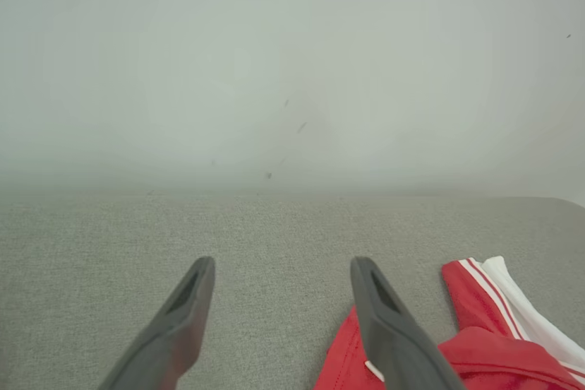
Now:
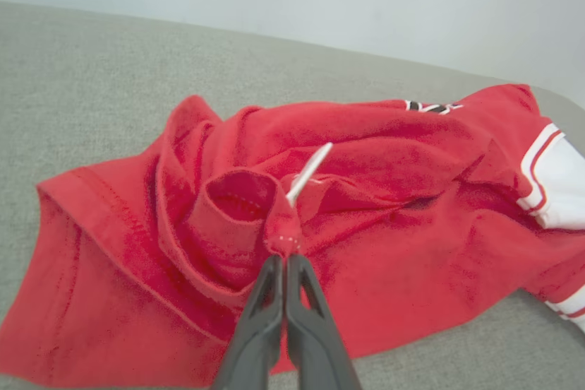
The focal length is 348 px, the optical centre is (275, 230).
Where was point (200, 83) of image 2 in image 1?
[257, 351]
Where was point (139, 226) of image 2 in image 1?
out of view
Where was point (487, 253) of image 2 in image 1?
out of view
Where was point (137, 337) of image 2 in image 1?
out of view
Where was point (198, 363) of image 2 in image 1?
out of view
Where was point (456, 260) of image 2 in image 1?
out of view
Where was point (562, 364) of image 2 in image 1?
out of view
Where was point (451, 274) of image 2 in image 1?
out of view
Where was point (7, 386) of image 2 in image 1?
out of view
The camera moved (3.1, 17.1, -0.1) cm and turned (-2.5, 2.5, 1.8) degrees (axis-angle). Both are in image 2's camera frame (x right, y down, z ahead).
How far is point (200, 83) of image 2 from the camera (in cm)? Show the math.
Match in image 1: (257, 351)
Lens distortion: small
With the camera's turn undone = (257, 351) rotated by (2.5, -2.5, -1.8) degrees = (246, 335)
Disparity in y = 335 - 83 = 252 px
Pixels from centre = 335 - 230 = 105 px
Depth = (focal length * move down - pixels from centre * move ahead) / disparity = (348 * 17.1 - 105 * (-0.1)) / 252 = (5950.8 - (-10.5)) / 252 = 5961.3 / 252 = 23.7 cm
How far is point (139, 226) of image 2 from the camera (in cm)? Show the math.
Match in image 1: out of view, so can't triangulate
Estimated depth: about 13.2 cm
